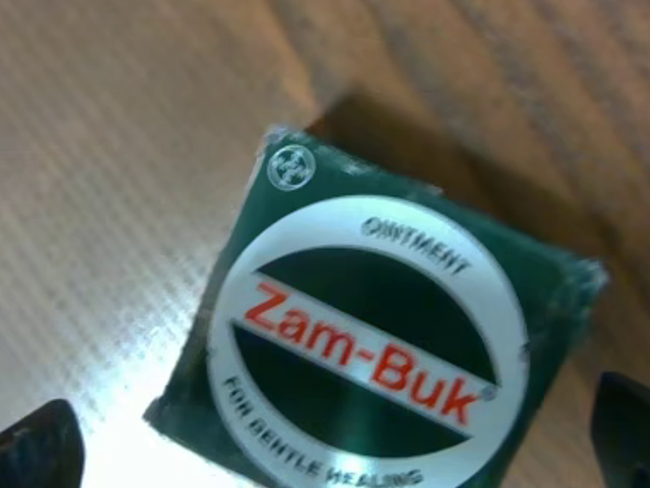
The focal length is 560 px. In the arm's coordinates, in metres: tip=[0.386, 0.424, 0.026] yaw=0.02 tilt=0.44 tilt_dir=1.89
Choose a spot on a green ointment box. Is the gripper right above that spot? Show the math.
Green ointment box: at (390, 319)
Where the gripper would land: (321, 429)
Gap right in the image ≈ 0.011 m
Gap up in the image ≈ 0.020 m
Image right, in the arm's axes = (cos(yaw), sin(yaw)) = (cos(0.02), sin(0.02)) = (1.000, 0.020)
Image up, in the arm's axes = (-sin(yaw), cos(yaw)) = (-0.020, 1.000)
Move = gap right × image right + gap up × image up = 0.011 × (1.000, 0.020) + 0.020 × (-0.020, 1.000) = (0.011, 0.020) m
Goal = tip + move = (0.386, 0.424) + (0.011, 0.020) = (0.397, 0.444) m
Length of the move = √(0.011² + 0.020²) = 0.023 m
Lined up (within 0.02 m)? 0.023 ≥ 0.02, so no
